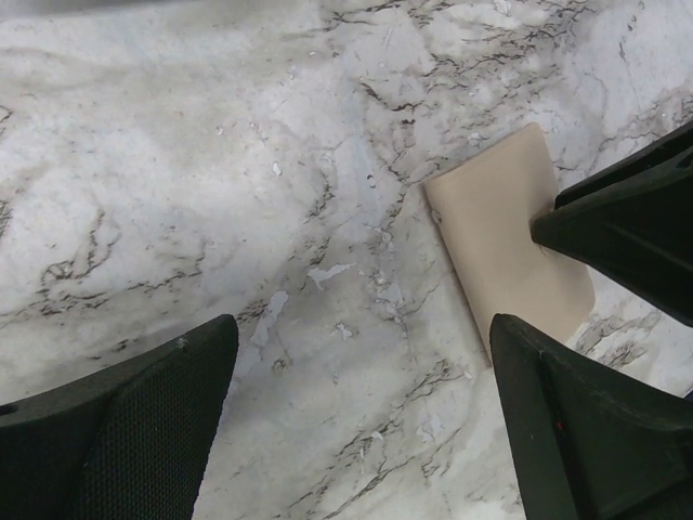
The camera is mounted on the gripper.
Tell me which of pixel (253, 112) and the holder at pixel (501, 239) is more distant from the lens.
The holder at pixel (501, 239)
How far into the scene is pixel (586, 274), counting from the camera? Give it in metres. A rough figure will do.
~0.25 metres
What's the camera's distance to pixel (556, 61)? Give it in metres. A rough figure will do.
~0.24 metres
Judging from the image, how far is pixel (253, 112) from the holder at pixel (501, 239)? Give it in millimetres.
~124 millimetres
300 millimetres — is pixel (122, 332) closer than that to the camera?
Yes
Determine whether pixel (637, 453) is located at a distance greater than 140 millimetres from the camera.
No
